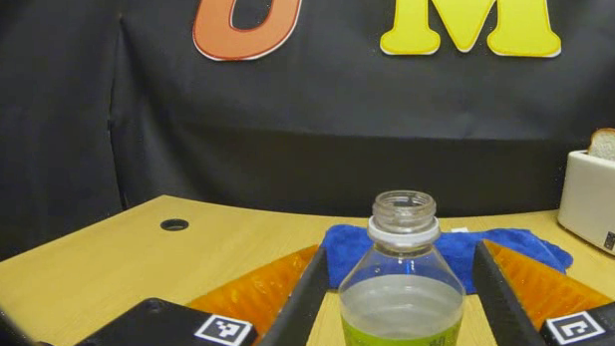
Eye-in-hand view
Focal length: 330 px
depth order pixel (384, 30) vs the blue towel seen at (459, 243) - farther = Pixel (384, 30)
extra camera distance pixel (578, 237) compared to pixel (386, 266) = 236 mm
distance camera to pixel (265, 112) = 556 mm
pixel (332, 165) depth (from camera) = 545 mm
